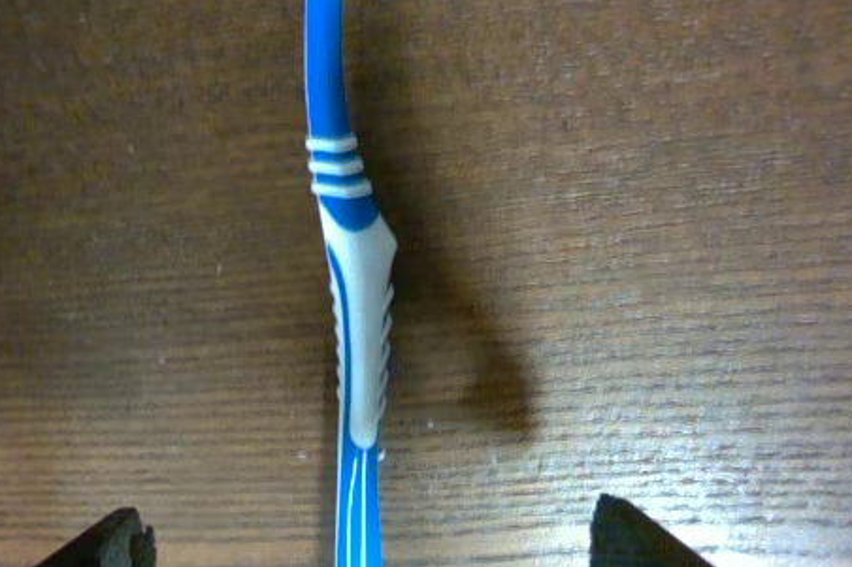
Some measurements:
the toothbrush at pixel [360, 243] forward separation from the gripper tips along the tool axis (millimeters): 25
pre-approach TCP alignment for the toothbrush at pixel [360, 243] (millimeters): 3 right, 40 up
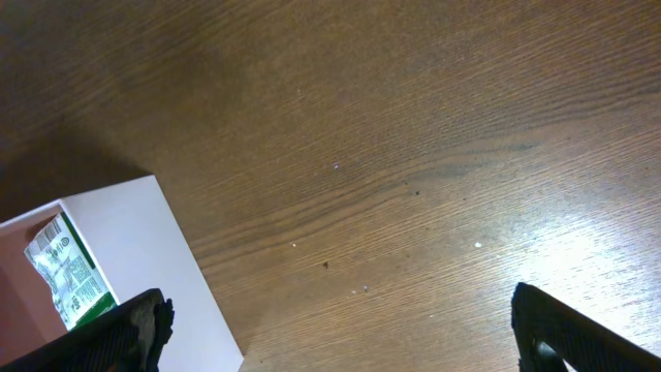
the box at pixel [120, 213] forward separation from the gripper tips along the tool axis (millimeters): 131
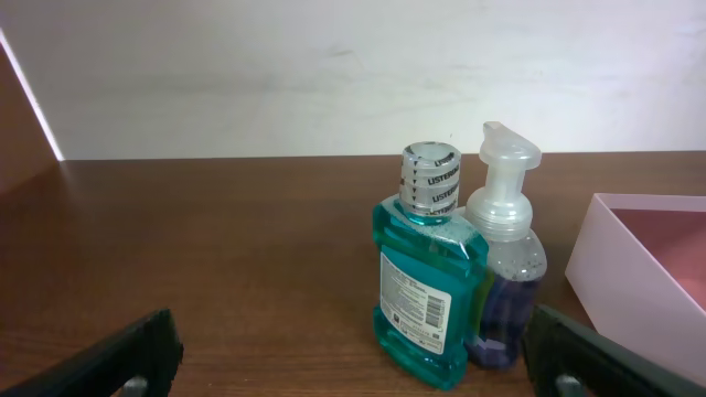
the teal mouthwash bottle at pixel [432, 247] forward separation from the gripper tips along the tool axis (millimeters): 96
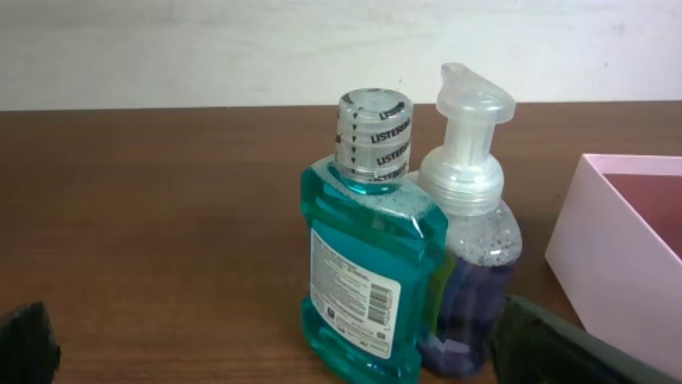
the teal mouthwash bottle at pixel [377, 222] forward separation from the gripper tips along the tool axis (millimeters): 96
